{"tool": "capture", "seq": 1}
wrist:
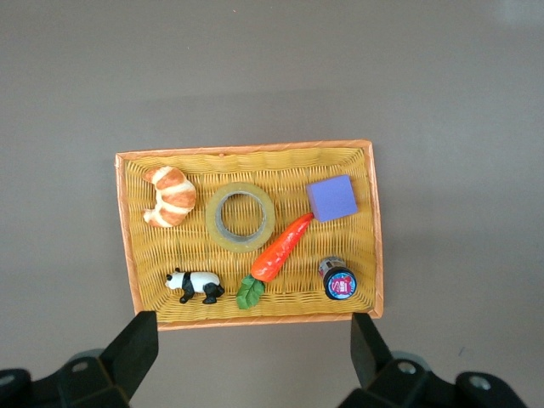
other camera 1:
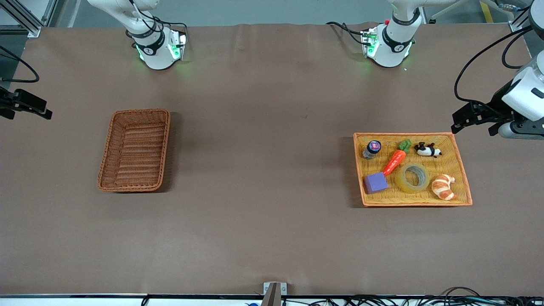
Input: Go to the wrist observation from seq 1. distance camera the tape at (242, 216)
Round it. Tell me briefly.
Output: Roughly 57 cm from the viewpoint.
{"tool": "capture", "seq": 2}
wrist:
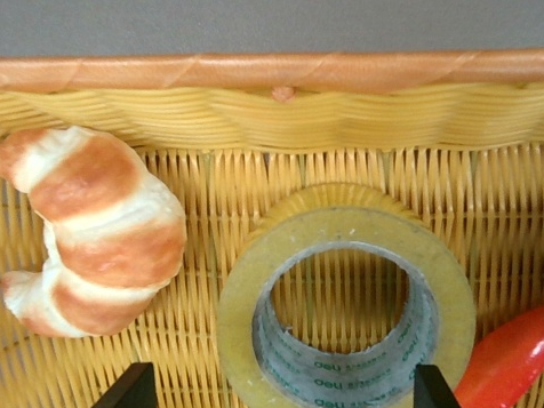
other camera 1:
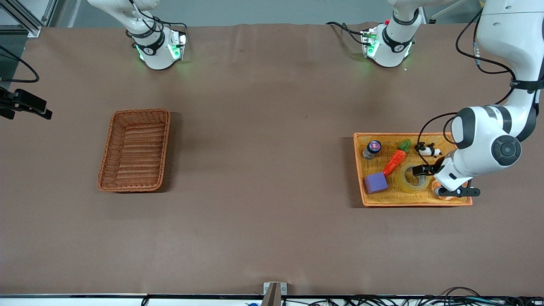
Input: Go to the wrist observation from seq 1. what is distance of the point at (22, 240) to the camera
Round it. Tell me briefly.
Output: Roughly 57 cm.
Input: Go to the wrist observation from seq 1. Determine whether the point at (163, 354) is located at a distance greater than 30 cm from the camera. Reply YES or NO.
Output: YES
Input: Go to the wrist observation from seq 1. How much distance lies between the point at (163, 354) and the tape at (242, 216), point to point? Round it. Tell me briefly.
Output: About 29 cm apart.
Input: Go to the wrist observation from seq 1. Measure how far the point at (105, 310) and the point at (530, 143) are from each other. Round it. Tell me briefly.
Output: About 81 cm.
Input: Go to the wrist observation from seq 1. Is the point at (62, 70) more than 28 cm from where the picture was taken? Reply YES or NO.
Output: YES
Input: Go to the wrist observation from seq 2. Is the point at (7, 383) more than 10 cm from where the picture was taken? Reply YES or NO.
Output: YES
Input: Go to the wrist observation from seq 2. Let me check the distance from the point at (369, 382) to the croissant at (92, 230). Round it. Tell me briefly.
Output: ~15 cm
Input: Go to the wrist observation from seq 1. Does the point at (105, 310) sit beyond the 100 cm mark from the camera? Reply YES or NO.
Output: NO
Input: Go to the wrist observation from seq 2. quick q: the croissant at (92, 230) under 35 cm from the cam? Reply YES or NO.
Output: YES
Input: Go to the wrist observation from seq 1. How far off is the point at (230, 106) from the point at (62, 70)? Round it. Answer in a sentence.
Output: That's roughly 29 cm.
